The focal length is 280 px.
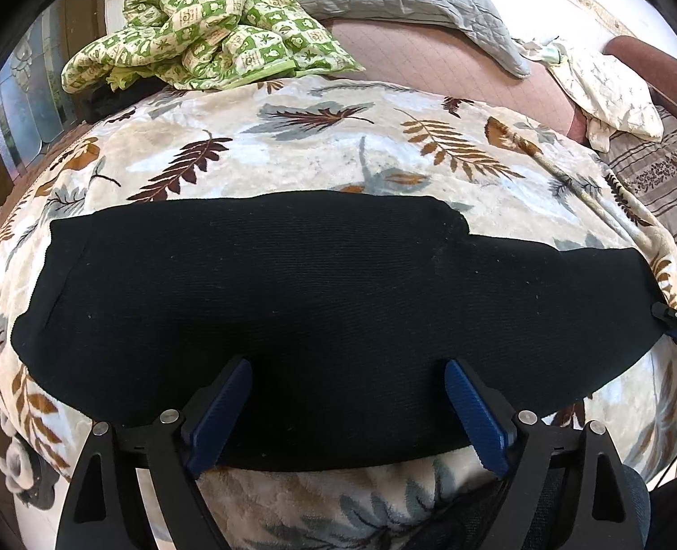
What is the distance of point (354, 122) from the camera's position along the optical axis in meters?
0.263

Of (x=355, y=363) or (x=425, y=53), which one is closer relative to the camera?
(x=355, y=363)

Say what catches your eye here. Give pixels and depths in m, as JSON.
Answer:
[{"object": "black knit pants", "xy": [327, 302], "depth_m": 0.118}, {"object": "leaf-patterned plush blanket", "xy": [300, 150], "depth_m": 0.229}]

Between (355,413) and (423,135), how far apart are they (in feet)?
0.985

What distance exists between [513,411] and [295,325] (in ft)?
0.292

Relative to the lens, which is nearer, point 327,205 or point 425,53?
point 327,205

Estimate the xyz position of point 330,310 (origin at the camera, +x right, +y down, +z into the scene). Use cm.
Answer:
(-0.4, 1.5, 11.7)

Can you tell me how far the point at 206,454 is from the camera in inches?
2.41

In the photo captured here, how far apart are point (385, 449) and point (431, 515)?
49 mm

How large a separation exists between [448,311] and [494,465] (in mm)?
75

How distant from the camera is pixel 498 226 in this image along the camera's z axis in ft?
0.637

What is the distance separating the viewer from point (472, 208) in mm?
205

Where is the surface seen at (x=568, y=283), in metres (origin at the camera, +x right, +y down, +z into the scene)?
(0.150, 0.003, 0.136)

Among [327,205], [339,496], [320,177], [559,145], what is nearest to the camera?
[339,496]

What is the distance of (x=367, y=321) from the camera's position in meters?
0.116

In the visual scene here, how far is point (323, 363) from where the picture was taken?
10.8 cm

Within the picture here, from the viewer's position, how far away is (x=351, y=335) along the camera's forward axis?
113 millimetres

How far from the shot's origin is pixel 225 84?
34.7 cm
